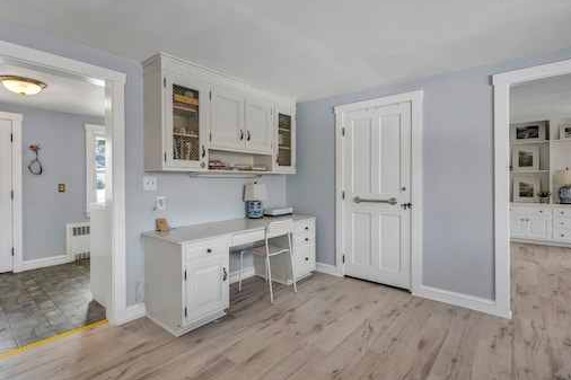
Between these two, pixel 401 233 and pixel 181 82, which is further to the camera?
pixel 401 233

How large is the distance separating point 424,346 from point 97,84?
3.41m

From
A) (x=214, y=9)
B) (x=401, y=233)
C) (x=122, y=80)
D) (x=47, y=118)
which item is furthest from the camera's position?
(x=47, y=118)

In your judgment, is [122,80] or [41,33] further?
[122,80]

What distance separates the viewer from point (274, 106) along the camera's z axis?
3686 mm

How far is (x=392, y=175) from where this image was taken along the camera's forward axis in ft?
11.4

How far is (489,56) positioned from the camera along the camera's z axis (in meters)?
2.72

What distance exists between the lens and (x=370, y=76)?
3166 millimetres

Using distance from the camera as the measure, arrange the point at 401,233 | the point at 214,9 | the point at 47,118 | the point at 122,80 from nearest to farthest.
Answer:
the point at 214,9, the point at 122,80, the point at 401,233, the point at 47,118

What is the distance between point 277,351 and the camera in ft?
7.43

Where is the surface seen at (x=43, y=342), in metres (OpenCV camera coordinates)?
(-1.88, 1.18, 2.28)

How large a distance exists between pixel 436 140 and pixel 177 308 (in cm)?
294

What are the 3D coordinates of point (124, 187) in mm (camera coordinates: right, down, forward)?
(-1420, -23, 2577)

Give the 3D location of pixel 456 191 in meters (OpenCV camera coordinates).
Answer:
(1.70, 0.00, 3.10)

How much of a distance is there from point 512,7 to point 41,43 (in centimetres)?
323

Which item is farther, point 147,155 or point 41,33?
point 147,155

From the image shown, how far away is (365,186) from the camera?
3.66 metres

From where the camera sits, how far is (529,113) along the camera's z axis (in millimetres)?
5248

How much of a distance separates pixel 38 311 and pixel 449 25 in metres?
4.26

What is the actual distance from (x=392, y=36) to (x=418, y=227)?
1.94 meters

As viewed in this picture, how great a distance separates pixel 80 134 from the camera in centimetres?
455

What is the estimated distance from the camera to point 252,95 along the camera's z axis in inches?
132

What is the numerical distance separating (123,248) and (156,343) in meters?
0.84
